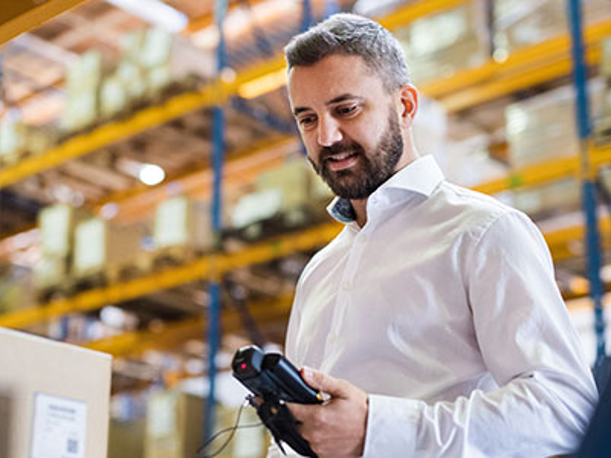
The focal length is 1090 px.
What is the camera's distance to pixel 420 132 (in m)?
6.12

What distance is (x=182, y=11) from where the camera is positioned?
392 inches

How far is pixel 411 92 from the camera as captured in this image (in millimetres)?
2223

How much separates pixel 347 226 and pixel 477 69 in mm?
4532

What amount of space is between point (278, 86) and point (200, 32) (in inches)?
124

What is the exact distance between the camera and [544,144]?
6.24 meters

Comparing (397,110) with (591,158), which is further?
(591,158)

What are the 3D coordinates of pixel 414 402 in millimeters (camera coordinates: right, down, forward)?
(178, 283, 1793)

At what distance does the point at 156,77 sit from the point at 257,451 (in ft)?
9.64

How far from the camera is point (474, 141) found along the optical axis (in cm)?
812

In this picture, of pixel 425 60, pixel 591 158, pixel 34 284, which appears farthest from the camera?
pixel 34 284

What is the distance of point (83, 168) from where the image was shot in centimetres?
923

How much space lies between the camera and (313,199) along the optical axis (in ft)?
22.2

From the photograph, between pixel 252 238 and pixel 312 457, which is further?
pixel 252 238

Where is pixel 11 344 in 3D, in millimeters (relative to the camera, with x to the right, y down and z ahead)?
(-554, 217, 2035)

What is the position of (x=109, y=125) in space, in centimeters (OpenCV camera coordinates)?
(-149, -79, 826)

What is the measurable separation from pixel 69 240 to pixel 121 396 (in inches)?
142

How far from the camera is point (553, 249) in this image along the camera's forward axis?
6.53 meters

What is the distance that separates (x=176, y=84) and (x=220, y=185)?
85cm

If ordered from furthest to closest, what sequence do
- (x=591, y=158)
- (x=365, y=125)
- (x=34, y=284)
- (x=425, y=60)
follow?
(x=34, y=284), (x=425, y=60), (x=591, y=158), (x=365, y=125)

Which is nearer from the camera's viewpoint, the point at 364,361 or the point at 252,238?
the point at 364,361

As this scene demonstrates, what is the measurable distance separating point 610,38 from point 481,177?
4.00 feet

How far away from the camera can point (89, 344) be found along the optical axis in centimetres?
929
